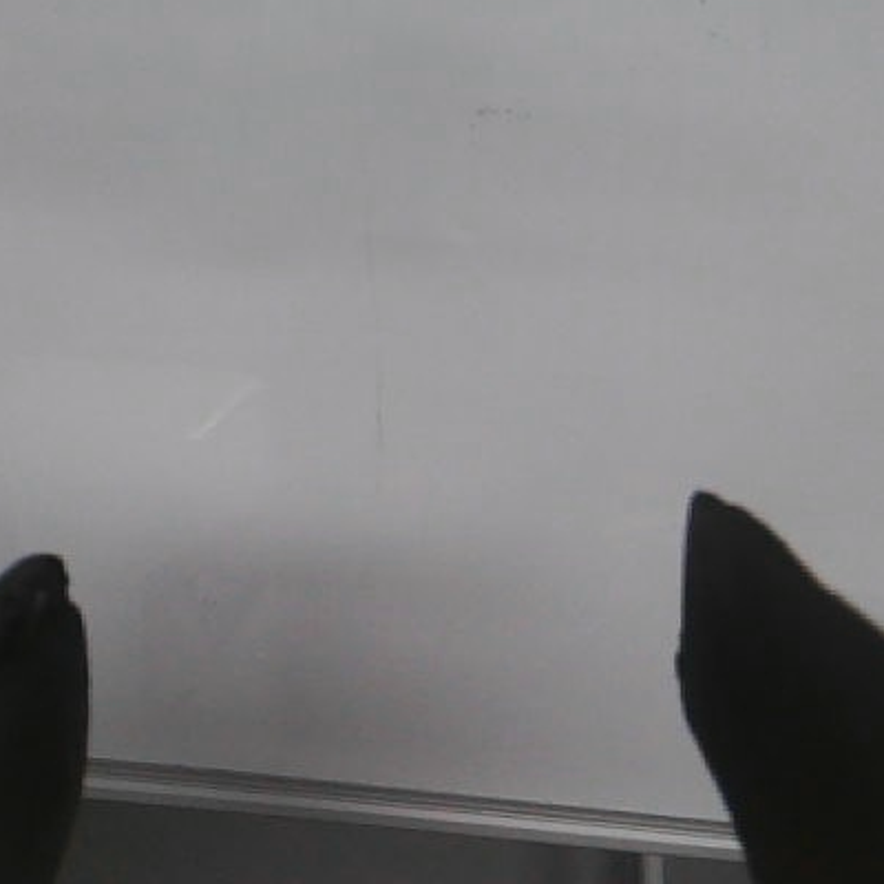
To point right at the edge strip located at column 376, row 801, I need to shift 2 millimeters left and 222 millimeters down.
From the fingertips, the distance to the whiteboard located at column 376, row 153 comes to 176 millimeters.
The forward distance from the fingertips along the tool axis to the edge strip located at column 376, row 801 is 207 millimeters.
